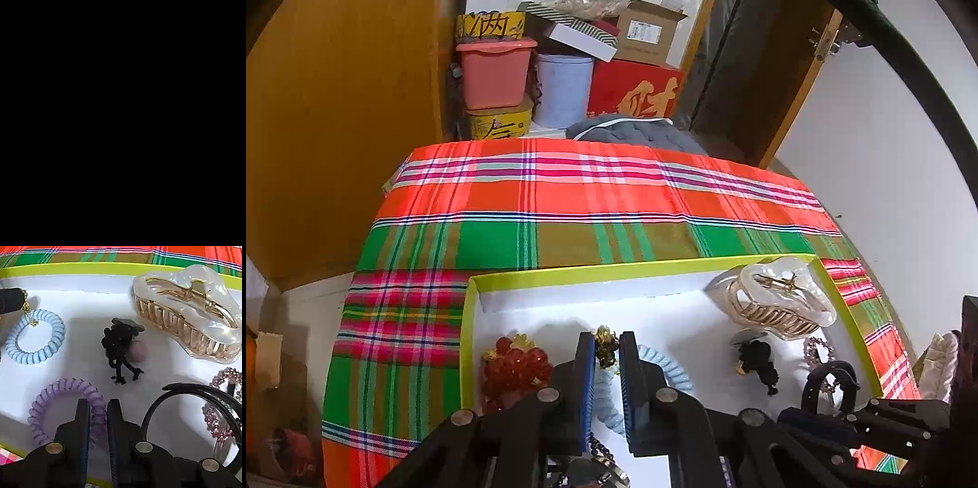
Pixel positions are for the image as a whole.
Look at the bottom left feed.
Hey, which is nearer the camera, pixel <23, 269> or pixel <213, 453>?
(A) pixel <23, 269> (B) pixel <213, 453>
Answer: (B)
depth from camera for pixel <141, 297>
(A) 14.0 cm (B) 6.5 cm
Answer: (A)
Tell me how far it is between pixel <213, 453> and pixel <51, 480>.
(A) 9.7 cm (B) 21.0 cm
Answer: (A)
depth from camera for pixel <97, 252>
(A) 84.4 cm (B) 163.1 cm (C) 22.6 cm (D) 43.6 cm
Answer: (C)
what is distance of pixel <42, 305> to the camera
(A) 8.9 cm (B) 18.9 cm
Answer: (B)
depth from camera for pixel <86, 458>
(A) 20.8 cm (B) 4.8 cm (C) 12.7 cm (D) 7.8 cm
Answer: (D)
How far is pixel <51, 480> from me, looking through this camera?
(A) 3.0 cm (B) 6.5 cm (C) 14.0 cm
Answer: (B)
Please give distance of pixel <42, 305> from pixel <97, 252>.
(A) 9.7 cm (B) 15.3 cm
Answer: (A)
